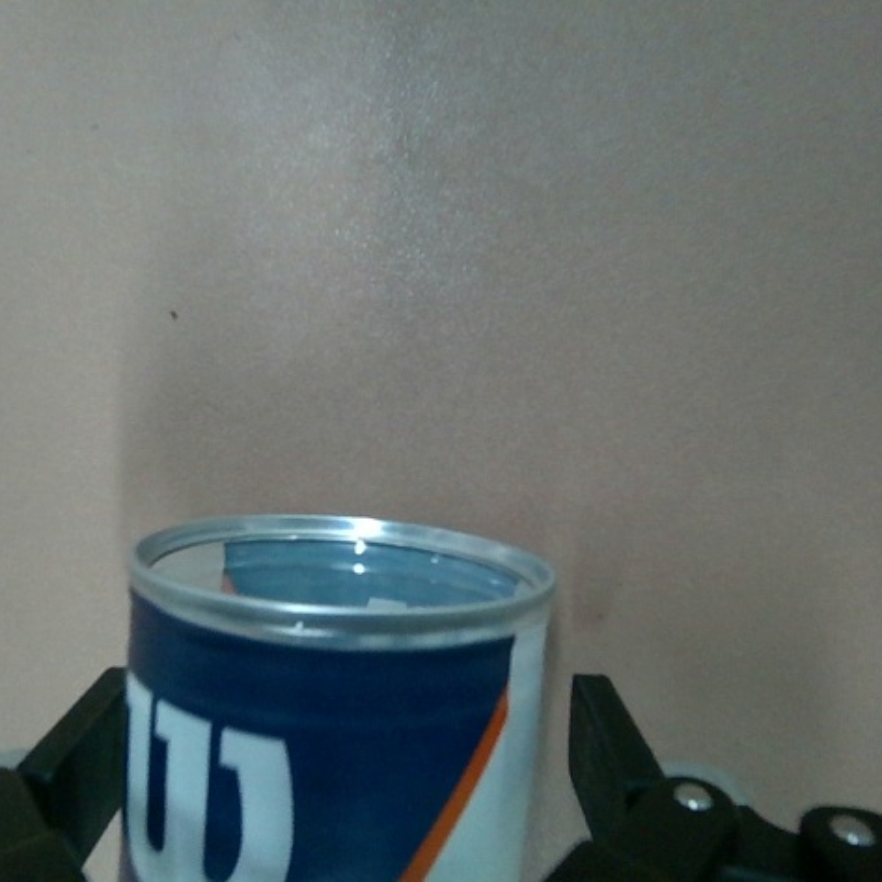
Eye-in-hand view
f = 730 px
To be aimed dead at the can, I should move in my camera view up.
